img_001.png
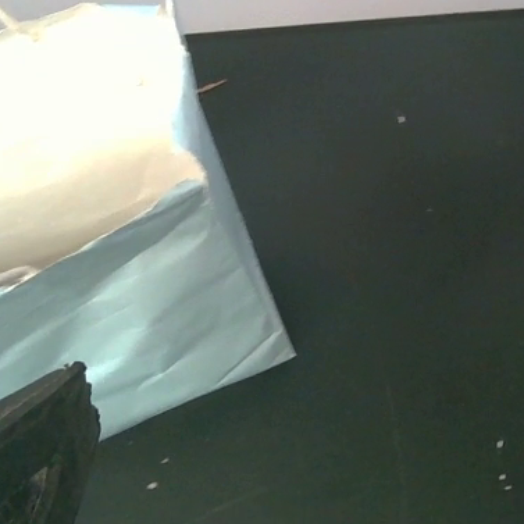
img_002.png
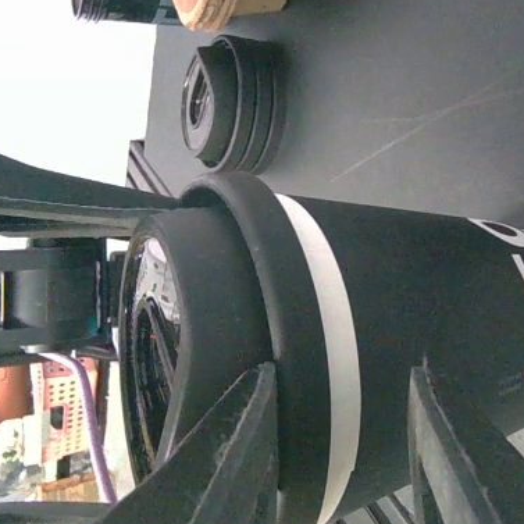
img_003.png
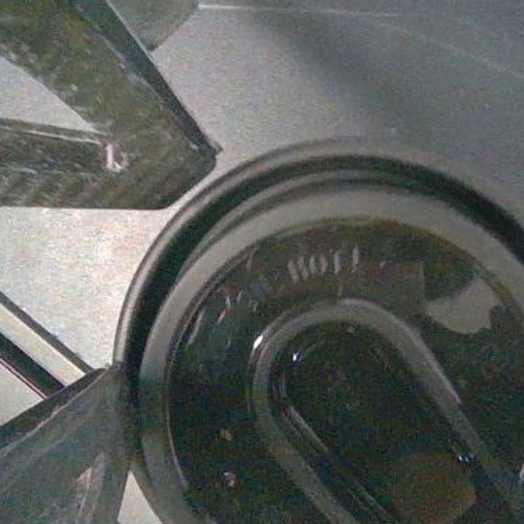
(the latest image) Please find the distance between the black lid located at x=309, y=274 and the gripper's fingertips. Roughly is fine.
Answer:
1 inch.
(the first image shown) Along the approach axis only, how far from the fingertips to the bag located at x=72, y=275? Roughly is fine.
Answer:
4 inches.
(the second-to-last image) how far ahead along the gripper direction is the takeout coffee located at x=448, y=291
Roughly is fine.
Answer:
1 inch.
